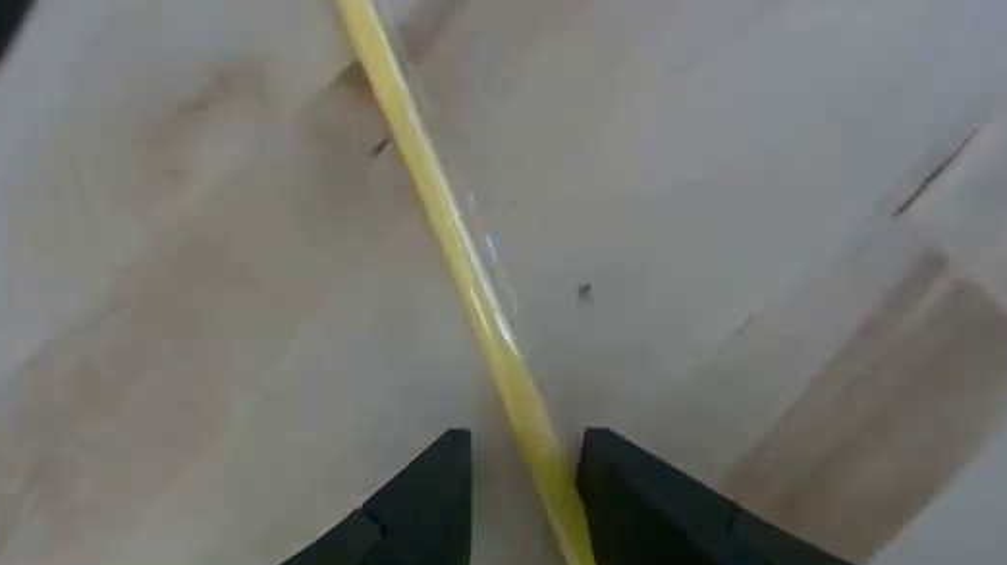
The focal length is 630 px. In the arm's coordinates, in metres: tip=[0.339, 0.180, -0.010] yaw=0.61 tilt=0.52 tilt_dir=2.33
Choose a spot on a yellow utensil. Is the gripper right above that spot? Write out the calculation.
Yellow utensil: pixel (469, 290)
Going straight down, the gripper lands at: (532, 462)
Gap right in the picture ≈ -0.011 m
Gap up in the picture ≈ 0.031 m
Picture right, in the arm's axes = (cos(yaw), sin(yaw)) = (cos(0.61), sin(0.61)) = (0.820, 0.573)
Picture up, in the arm's axes = (-sin(yaw), cos(yaw)) = (-0.573, 0.820)
Move = gap right × picture right + gap up × picture up = -0.011 × (0.820, 0.573) + 0.031 × (-0.573, 0.820) = (-0.027, 0.019) m
Goal = tip + move = (0.339, 0.180) + (-0.027, 0.019) = (0.312, 0.199) m
Length of the move = √((-0.027)² + 0.019²) = 0.033 m
Lined up (within 0.02 m)? 0.033 ≥ 0.02, so no
